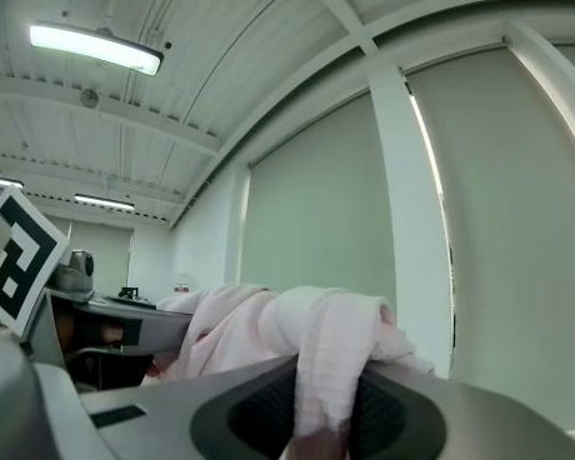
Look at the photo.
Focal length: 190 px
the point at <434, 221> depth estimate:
0.61 m.
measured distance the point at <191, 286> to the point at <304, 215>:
2.08 m.
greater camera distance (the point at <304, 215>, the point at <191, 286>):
The point at <191, 286>.
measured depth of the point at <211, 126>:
2.18 m.
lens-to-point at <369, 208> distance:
1.00 m.
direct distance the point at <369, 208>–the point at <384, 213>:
0.10 m.
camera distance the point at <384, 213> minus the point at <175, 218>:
-3.62 m.
